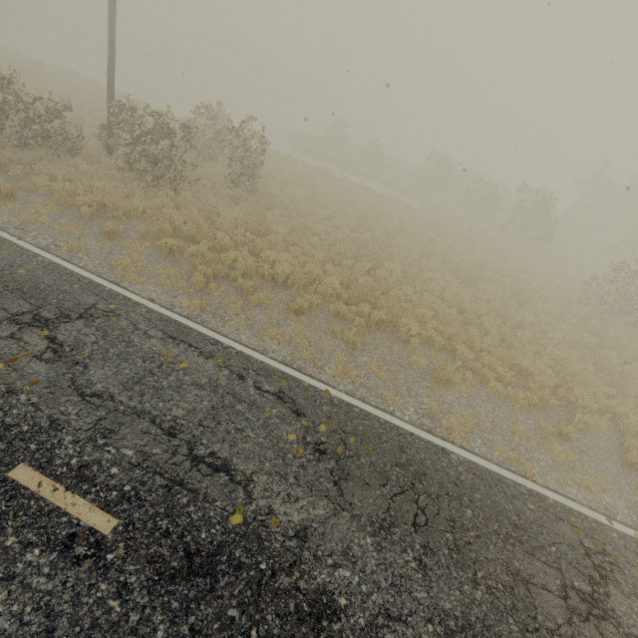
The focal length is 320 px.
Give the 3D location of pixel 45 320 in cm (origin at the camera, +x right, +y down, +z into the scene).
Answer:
(-510, 3, 594)

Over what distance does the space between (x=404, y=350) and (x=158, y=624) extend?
7021 mm

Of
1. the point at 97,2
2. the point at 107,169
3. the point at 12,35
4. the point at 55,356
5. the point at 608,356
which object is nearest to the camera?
the point at 55,356

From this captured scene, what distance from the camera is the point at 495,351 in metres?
9.84

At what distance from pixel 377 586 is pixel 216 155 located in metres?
19.7

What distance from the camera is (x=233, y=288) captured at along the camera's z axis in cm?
879

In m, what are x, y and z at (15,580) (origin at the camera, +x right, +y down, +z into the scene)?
(-3.07, 2.65, 3.23)

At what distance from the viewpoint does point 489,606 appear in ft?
13.6

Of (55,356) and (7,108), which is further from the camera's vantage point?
(7,108)

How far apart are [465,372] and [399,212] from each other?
44.5ft

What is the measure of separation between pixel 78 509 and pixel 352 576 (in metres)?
3.44

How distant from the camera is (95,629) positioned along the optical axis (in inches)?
123

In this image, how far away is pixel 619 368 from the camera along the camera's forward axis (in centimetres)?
1079

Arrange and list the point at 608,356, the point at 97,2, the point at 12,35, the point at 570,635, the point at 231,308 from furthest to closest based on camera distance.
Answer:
the point at 97,2 → the point at 12,35 → the point at 608,356 → the point at 231,308 → the point at 570,635

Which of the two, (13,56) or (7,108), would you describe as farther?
(13,56)

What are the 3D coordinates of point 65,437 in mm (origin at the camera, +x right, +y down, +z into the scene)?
(-3507, 1633, 4410)

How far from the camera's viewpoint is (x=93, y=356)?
18.3ft

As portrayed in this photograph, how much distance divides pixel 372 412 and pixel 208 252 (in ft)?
20.5

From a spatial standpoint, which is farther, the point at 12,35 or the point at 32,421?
the point at 12,35
